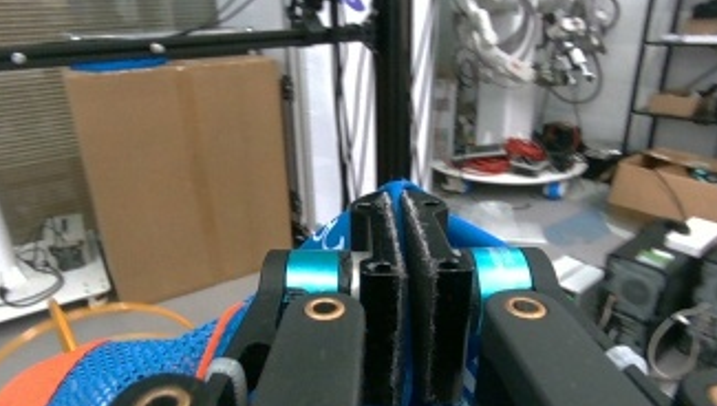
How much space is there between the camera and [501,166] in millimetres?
3015

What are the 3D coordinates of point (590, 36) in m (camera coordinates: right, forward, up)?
(1.405, 2.967, 1.011)

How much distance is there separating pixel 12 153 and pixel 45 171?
0.148 metres

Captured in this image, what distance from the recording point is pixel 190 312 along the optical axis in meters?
1.882

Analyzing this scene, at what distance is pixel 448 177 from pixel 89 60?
7.817 ft

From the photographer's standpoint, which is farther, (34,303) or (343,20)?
(34,303)

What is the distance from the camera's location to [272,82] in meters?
1.961

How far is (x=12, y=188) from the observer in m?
2.121

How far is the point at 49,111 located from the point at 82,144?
0.684m

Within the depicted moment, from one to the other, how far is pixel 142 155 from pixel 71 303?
0.657 meters

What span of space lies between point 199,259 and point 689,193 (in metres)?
2.217

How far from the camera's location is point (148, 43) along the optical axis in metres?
1.075

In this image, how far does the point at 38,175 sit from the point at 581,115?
3.272 meters

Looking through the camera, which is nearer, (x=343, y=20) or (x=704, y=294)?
(x=343, y=20)

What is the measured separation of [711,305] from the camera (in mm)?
1470

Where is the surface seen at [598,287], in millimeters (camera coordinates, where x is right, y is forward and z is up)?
(837, 1685, -297)

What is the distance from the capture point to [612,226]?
2.544 metres

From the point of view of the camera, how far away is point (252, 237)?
6.863ft

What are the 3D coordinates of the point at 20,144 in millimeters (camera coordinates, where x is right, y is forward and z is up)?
(-1509, 2090, 261)

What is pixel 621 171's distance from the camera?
2.534 metres

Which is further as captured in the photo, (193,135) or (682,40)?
(682,40)

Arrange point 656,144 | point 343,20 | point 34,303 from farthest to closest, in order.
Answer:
point 656,144 → point 34,303 → point 343,20

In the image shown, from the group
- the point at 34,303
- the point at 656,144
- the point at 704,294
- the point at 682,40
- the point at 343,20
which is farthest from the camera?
the point at 656,144
